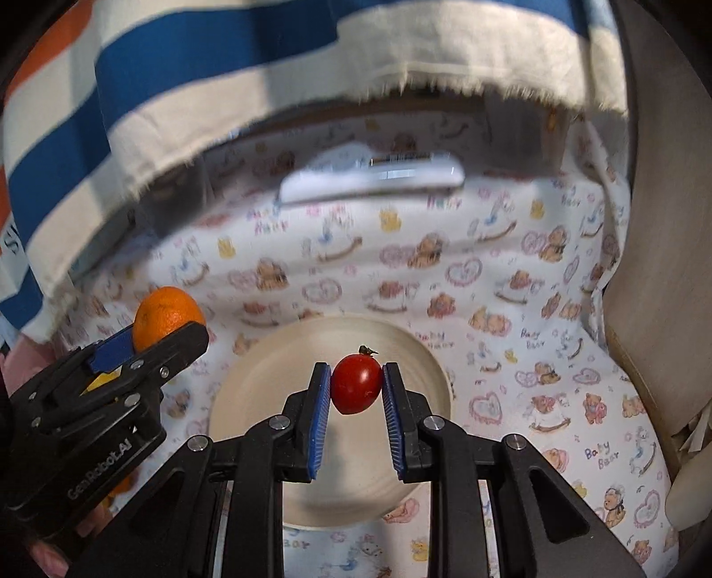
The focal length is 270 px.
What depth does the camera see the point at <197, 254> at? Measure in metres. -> It's about 0.205 m away.
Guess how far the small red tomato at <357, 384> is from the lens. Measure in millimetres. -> The depth is 111 mm.
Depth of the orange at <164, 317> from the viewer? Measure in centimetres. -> 12.1 cm, roughly.
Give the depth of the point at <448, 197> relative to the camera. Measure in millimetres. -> The point at <448, 197> sits about 185 mm away.
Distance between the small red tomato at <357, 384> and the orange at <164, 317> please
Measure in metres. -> roughly 0.107 m
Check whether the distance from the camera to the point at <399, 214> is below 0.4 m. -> yes
